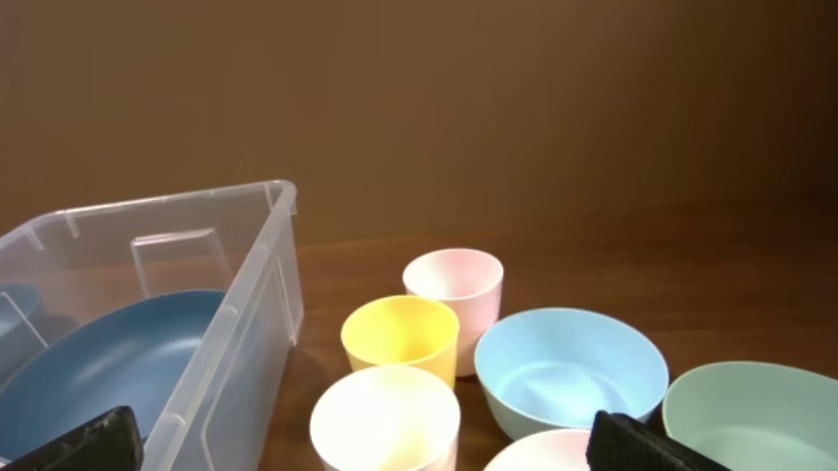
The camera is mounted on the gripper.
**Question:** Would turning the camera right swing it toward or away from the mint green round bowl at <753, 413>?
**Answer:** toward

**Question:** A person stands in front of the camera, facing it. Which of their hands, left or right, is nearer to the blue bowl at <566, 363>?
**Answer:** left

